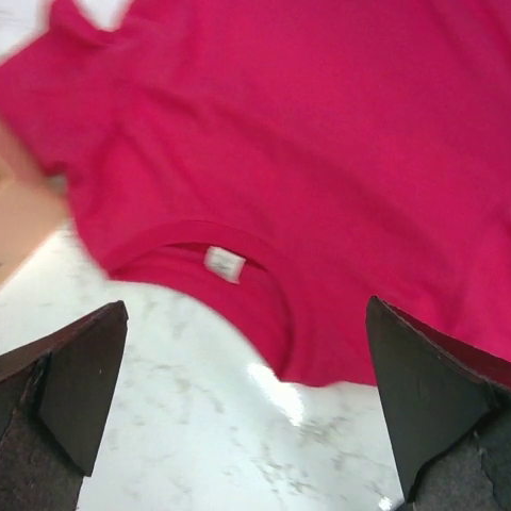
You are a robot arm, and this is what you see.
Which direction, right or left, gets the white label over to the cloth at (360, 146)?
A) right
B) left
A) right
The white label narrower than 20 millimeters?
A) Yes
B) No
B) No
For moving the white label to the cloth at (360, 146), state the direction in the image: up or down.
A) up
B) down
A) up
